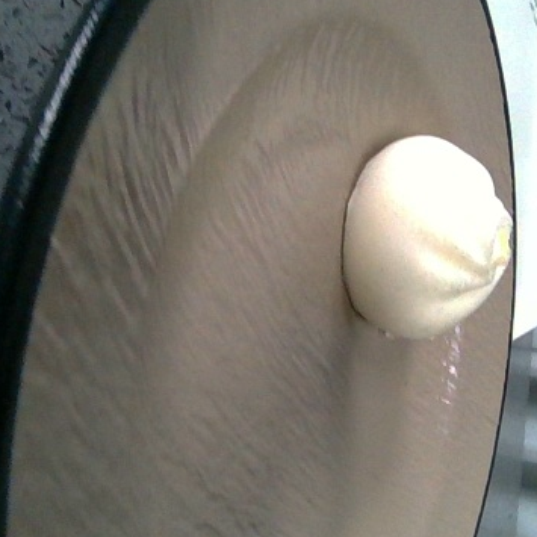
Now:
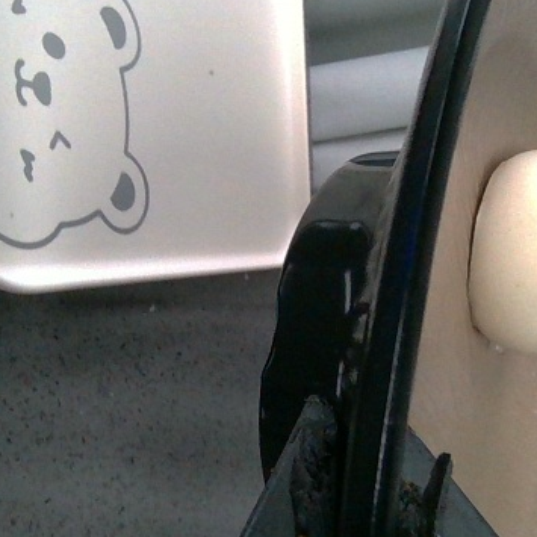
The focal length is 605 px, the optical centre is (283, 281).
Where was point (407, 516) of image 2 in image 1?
on the gripper
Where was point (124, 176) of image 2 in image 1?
hidden
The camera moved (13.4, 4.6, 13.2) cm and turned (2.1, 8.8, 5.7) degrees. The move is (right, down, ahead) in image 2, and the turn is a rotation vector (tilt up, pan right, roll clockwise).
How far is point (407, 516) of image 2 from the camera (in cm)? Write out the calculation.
In image 1: it moves with the camera, so can't triangulate
Depth by eye ~ 7.1 cm
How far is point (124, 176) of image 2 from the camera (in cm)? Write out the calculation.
In image 1: hidden, so can't triangulate
Depth by eye ~ 25.8 cm
